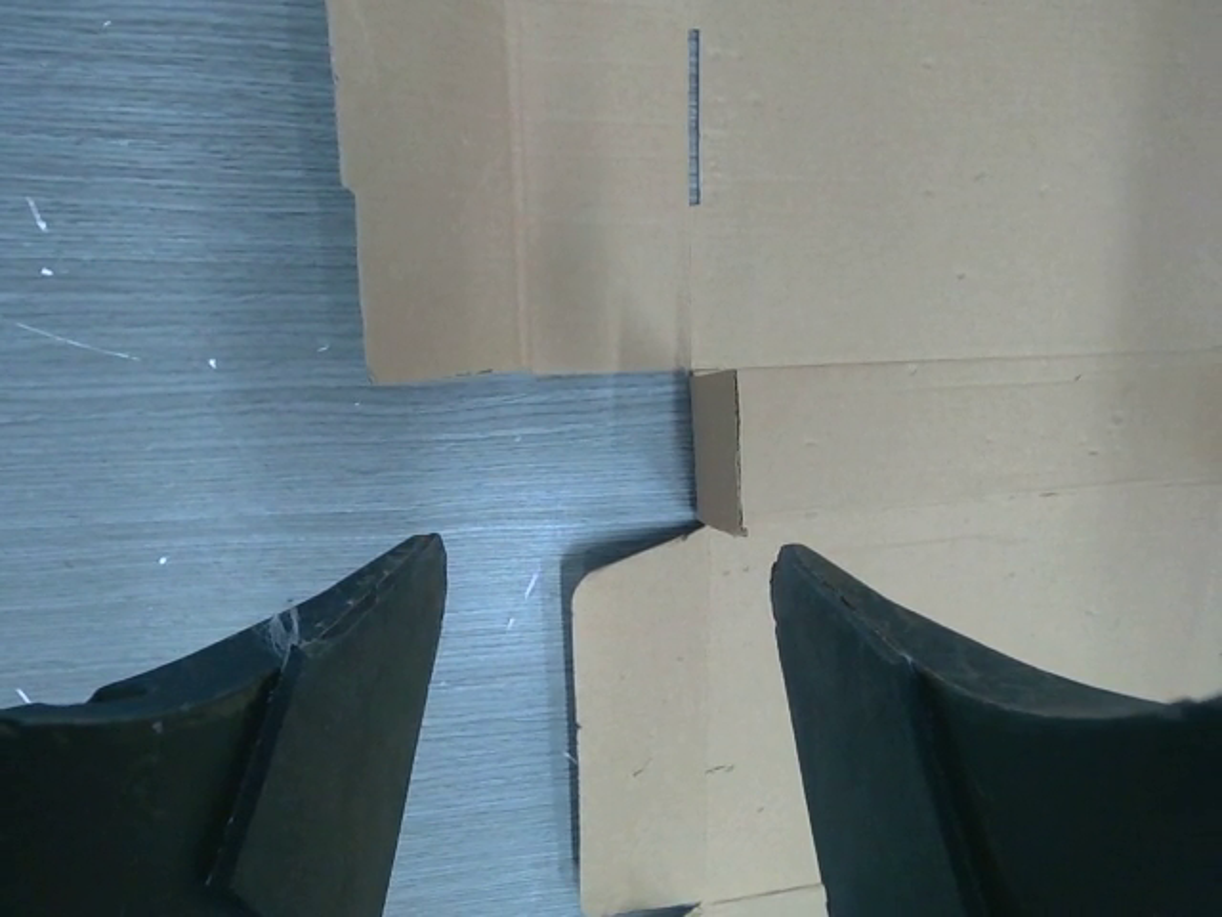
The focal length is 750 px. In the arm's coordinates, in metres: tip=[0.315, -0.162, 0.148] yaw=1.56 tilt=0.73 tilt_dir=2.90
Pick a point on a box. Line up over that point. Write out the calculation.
Box: at (913, 230)
Spot straight below the gripper: (530, 445)
Offset right in the picture: about 0.150 m
Offset up in the picture: about 0.084 m
Picture right, in the arm's axes = (cos(yaw), sin(yaw)) = (cos(1.56), sin(1.56)) = (0.011, 1.000)
Picture up, in the arm's axes = (-sin(yaw), cos(yaw)) = (-1.000, 0.011)
Move = offset right * picture right + offset up * picture up = 0.150 * (0.011, 1.000) + 0.084 * (-1.000, 0.011) = (-0.082, 0.151) m
Goal = tip + move = (0.315, -0.162) + (-0.082, 0.151) = (0.233, -0.011) m
Length of the move = sqrt((-0.082)^2 + 0.151^2) = 0.172 m
Lined up before moving (within 0.02 m)? 0.172 >= 0.02, so no
